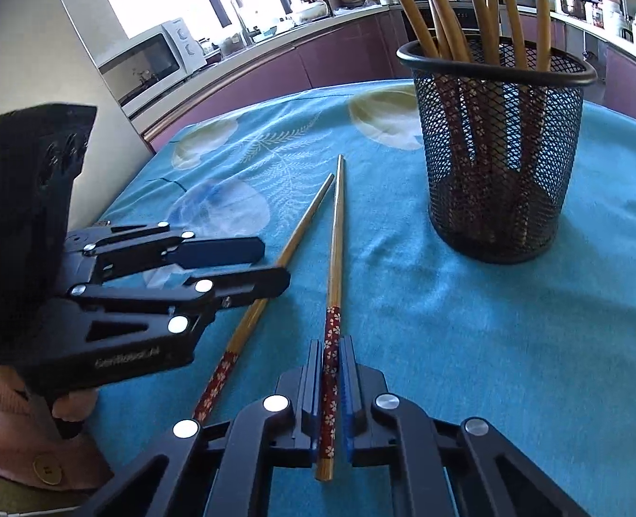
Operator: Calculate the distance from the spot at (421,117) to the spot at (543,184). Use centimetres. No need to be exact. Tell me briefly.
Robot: approx 7 cm
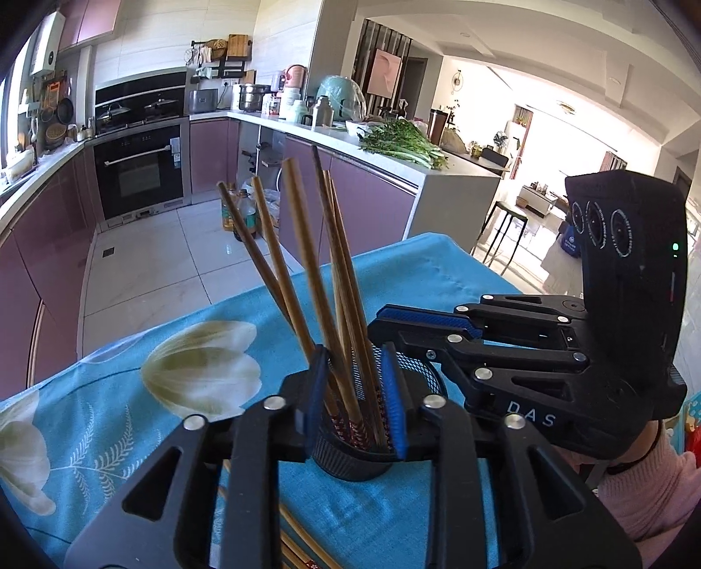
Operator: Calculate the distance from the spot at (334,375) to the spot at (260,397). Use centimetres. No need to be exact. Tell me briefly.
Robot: approx 13 cm
